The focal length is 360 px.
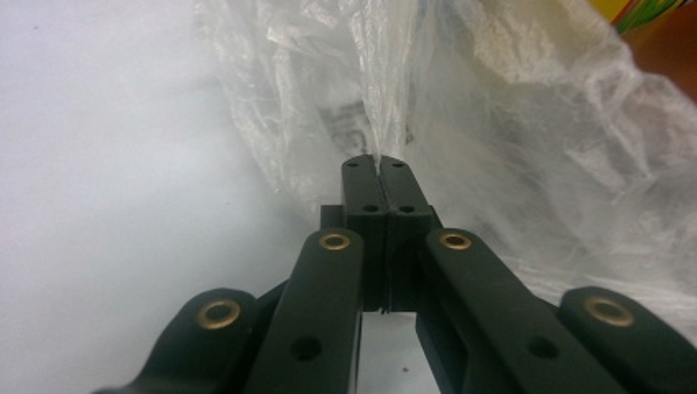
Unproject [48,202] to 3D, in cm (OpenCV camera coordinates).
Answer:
(-9.3, 0.2, 10.9)

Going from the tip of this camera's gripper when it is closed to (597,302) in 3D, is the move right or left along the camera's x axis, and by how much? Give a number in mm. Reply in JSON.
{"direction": "right", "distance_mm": 32}

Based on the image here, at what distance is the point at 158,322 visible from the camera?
9.7 centimetres

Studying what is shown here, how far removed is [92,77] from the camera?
0.14m

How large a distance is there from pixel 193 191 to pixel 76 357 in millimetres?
55

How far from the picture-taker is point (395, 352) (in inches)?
4.08

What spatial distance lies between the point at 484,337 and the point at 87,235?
11.3 cm

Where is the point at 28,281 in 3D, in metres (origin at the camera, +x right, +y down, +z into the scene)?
(-0.087, 0.023, 0.097)

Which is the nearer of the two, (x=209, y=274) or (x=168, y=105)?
(x=209, y=274)

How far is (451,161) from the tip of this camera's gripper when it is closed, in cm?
3.1

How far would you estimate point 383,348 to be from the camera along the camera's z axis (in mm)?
103

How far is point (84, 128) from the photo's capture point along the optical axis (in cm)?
12.6

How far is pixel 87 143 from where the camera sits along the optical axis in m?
0.12

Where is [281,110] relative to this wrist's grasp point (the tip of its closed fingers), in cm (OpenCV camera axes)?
(-3.3, -3.1, 1.0)

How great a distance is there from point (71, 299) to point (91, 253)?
0.01 metres

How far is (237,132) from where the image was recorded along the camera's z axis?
0.13 meters

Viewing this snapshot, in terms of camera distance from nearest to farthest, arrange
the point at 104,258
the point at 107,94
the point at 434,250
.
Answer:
the point at 434,250, the point at 104,258, the point at 107,94

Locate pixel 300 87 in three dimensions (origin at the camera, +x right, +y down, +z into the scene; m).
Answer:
(-0.017, -0.038, 0.123)

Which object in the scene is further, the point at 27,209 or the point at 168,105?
the point at 168,105

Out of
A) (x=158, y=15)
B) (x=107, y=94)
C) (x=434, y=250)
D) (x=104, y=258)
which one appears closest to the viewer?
(x=434, y=250)

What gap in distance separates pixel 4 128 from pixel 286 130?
0.316 feet

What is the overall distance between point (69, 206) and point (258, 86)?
2.80 inches

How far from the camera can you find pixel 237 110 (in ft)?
0.42

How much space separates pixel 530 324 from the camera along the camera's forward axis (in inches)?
2.06

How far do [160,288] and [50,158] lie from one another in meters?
0.06

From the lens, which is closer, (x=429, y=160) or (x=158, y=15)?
(x=429, y=160)

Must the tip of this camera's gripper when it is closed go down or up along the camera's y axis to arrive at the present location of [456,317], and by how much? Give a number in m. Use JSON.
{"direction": "down", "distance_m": 0.018}
